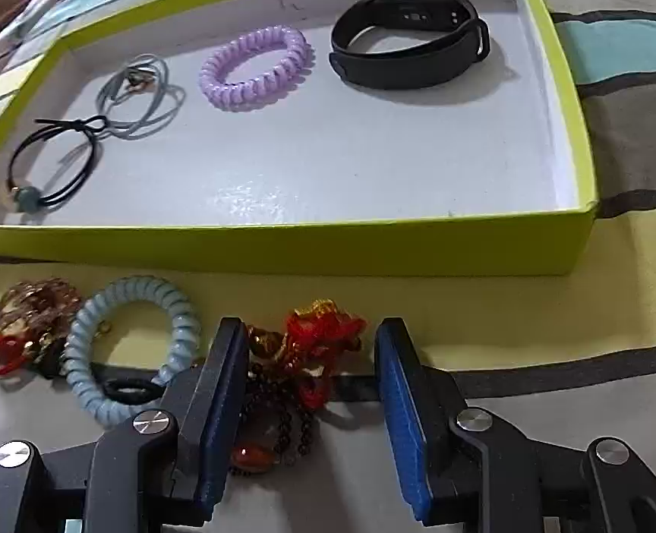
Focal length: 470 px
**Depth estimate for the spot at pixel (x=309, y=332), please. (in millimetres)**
Close to 115 mm.

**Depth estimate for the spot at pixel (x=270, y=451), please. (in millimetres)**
Close to 120 mm.

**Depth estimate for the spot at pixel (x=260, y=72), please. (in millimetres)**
Close to 204 mm.

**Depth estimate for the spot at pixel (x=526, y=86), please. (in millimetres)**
Close to 159 mm.

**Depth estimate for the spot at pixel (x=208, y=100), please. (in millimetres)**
Close to 201 mm.

